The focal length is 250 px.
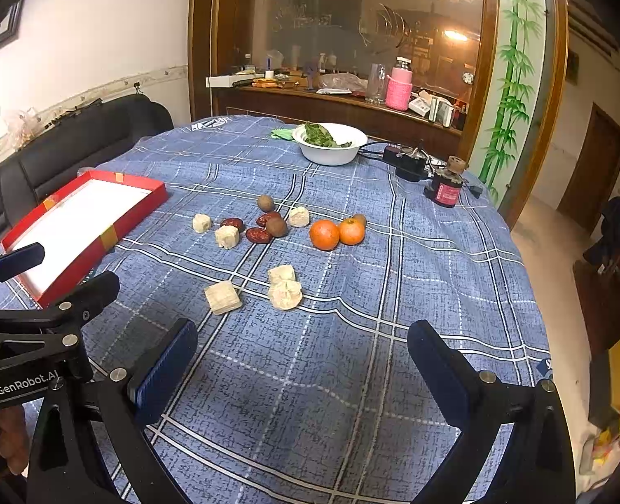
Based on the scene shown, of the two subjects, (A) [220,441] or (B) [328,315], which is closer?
(A) [220,441]

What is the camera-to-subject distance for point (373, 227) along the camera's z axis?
1.096 feet

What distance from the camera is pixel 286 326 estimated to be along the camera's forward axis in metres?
0.212

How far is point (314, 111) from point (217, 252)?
0.760 m

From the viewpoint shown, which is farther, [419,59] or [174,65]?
[174,65]

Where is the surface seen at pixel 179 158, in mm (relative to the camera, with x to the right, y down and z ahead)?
(-281, -203, 470)

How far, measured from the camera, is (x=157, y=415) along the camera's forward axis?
0.059 metres

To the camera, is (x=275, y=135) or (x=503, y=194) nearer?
(x=275, y=135)

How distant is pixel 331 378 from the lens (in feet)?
0.581

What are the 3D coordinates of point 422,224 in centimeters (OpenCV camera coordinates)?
(16.0, -3.9, 33.6)

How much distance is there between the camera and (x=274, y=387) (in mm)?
169

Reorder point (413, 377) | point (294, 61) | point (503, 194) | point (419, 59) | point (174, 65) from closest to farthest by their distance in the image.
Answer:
point (413, 377) → point (419, 59) → point (503, 194) → point (294, 61) → point (174, 65)

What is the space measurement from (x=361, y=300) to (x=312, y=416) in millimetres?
121

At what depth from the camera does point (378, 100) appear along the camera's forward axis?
2.430 feet

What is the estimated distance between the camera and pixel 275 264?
0.267m

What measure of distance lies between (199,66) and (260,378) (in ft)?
5.346

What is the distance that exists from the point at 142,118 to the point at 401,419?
5.108ft

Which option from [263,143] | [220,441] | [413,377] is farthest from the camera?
[263,143]

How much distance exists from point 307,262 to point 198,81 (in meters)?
1.509

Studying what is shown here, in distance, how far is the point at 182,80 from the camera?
126.1cm

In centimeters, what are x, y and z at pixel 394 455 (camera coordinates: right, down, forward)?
(6.2, 14.5, 13.0)

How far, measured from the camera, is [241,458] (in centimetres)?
12.3

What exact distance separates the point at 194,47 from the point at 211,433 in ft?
5.489
